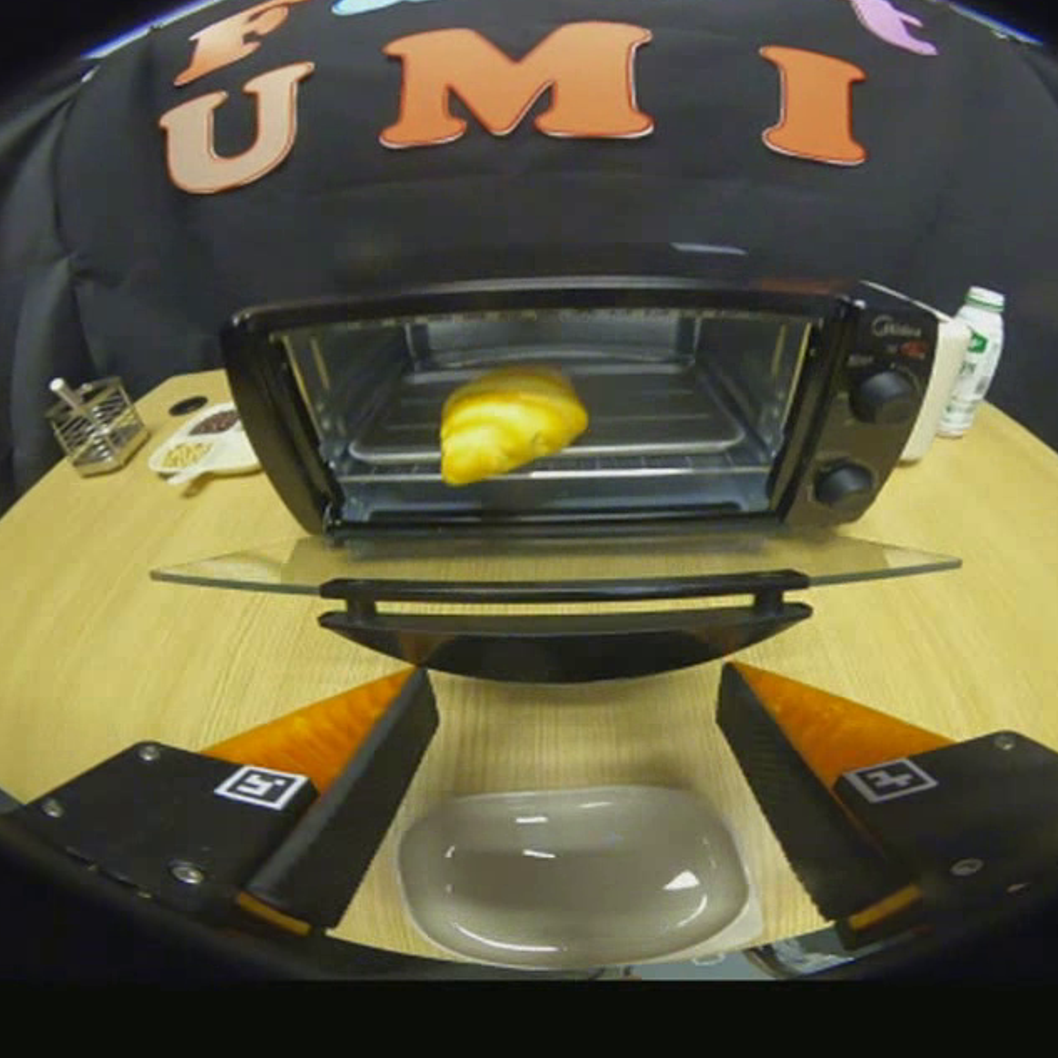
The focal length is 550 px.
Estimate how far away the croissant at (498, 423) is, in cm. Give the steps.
Physical size ≈ 8.0 cm
Endpoints: (440, 443), (577, 397)
Size in the image = sqrt((577 - 440)^2 + (443 - 397)^2) = 145 px
Distance = focal length * physical size / size in the image = 550 * 8.0 / 145 = 30.3 cm
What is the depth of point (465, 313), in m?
0.233
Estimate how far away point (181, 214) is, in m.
0.756
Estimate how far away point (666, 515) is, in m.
0.331
